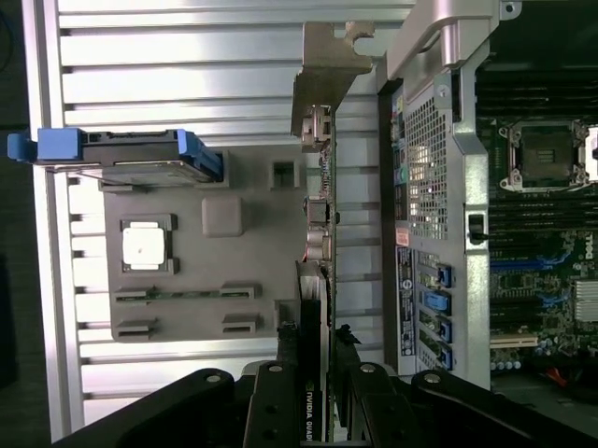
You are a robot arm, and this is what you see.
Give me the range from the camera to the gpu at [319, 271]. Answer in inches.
5.8
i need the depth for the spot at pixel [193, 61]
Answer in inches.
15.7
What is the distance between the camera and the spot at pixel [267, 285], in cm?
40.5
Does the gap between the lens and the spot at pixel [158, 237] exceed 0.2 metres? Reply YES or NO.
YES
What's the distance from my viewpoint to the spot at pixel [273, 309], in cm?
40.7
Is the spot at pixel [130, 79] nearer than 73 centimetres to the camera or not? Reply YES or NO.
YES
